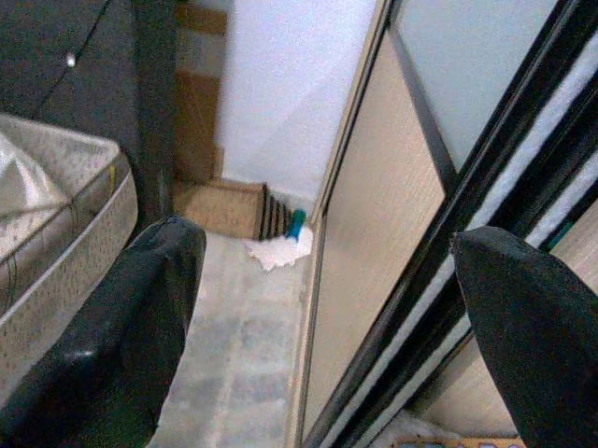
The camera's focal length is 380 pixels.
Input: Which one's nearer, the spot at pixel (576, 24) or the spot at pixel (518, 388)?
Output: the spot at pixel (518, 388)
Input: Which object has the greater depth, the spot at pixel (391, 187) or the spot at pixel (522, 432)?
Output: the spot at pixel (391, 187)
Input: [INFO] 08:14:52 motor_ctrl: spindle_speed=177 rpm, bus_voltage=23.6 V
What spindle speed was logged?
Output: 177 rpm
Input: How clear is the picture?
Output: It is grainy and somewhat blurry, with fairly dim lighting.
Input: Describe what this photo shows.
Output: Two dark gripper fingers frame a narrow stretch of pale floor between a speckled, light-coloured padded item on the left and dark-framed sliding panels on the right, with a white wall and a small teal object at the far end.
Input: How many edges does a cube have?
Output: 12 edges
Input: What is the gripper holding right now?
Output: Nothing, it looks empty.
